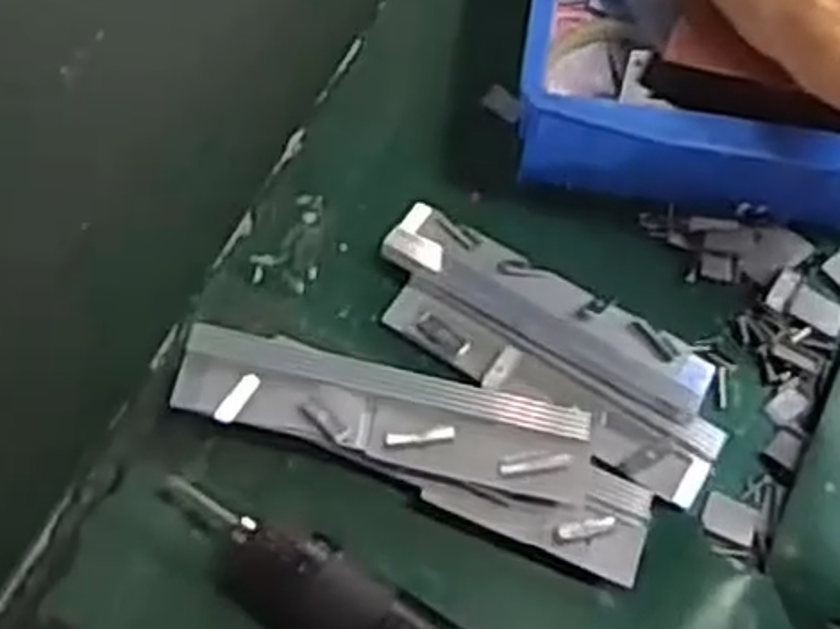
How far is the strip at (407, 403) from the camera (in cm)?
51.3
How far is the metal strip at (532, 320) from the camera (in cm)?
55.0
